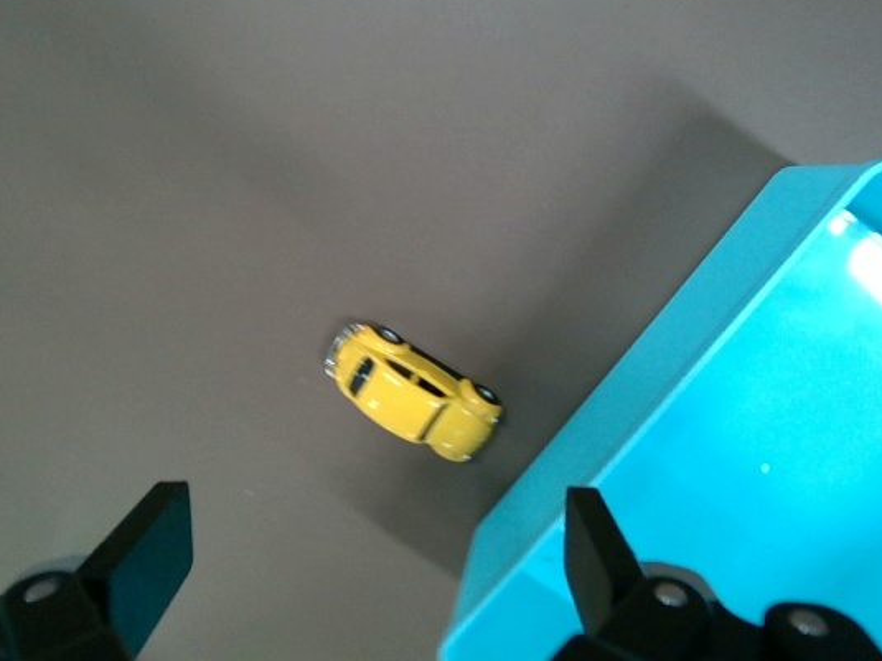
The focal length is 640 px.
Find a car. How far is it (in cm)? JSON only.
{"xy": [409, 393], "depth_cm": 37.0}
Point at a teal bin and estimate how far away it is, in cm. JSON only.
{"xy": [764, 439], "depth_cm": 37.9}
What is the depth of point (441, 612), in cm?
44.3
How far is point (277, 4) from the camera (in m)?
0.359
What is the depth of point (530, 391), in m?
0.396
